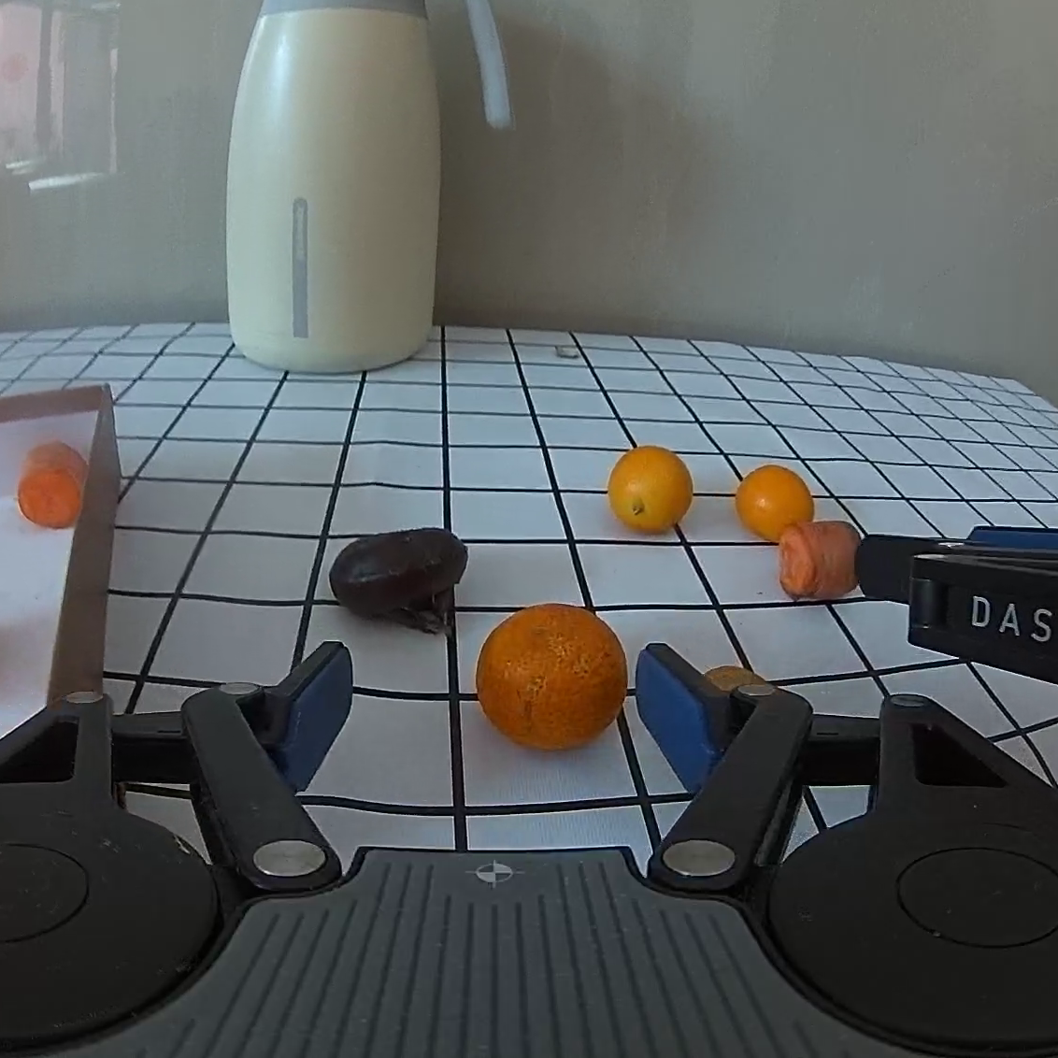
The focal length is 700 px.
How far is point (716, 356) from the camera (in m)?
0.493
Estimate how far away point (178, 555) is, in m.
0.240
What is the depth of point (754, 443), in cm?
36.3
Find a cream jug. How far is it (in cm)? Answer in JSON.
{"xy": [332, 182], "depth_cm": 34.6}
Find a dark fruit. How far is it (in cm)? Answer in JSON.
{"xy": [399, 575], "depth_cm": 20.6}
